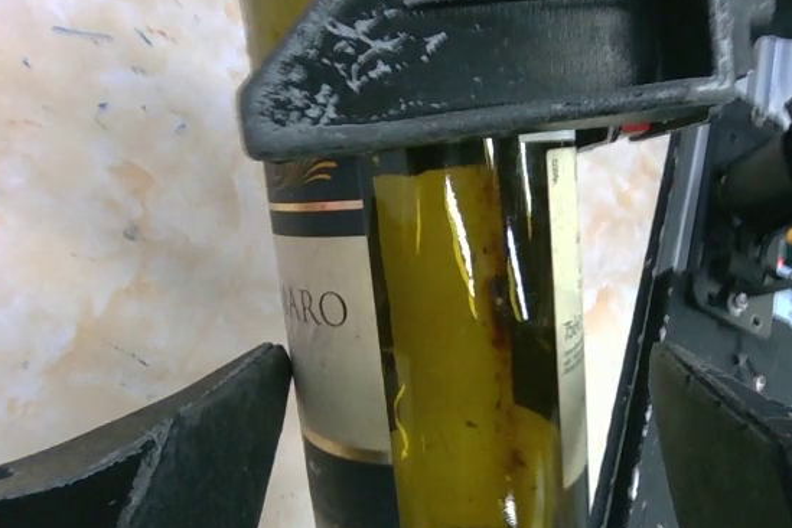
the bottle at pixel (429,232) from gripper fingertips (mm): 46
